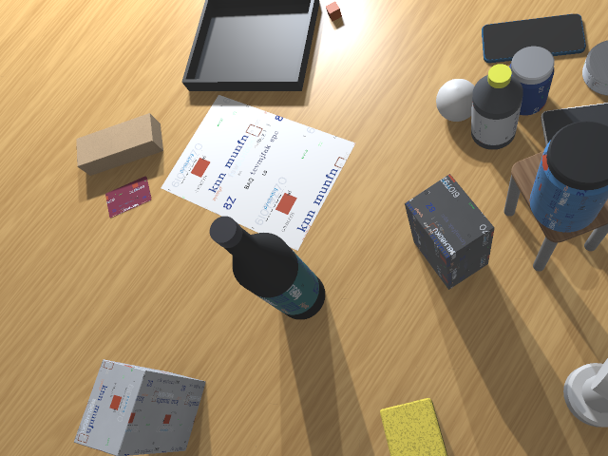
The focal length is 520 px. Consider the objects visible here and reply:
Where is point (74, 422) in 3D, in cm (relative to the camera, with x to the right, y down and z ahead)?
(-36.4, 30.9, 85.1)

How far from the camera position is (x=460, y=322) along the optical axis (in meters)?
0.742

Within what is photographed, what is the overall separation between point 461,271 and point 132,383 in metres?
0.450

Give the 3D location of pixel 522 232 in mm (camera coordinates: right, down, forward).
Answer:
(324, 6, 762)

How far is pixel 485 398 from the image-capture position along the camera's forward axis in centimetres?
69.8

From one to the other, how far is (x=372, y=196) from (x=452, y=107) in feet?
0.606

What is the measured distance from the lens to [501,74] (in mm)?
694

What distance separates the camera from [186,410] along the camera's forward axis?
2.530ft

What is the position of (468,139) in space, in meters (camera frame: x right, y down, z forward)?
(0.267, -0.144, 0.837)

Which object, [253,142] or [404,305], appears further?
[253,142]

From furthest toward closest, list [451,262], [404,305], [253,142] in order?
1. [253,142]
2. [404,305]
3. [451,262]

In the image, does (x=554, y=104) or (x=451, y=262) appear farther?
(x=554, y=104)

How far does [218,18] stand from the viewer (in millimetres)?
1073

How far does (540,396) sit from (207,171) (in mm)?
644

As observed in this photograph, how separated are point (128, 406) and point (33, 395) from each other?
33.7cm

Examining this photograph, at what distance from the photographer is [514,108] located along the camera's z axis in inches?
28.45

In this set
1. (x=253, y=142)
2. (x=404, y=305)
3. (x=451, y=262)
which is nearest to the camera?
(x=451, y=262)

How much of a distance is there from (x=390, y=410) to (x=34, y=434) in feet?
1.904

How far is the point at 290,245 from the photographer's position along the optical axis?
856mm

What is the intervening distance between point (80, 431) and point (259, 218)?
0.407m

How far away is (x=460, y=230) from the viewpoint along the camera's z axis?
63.0 cm

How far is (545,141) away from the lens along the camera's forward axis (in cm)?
79.4
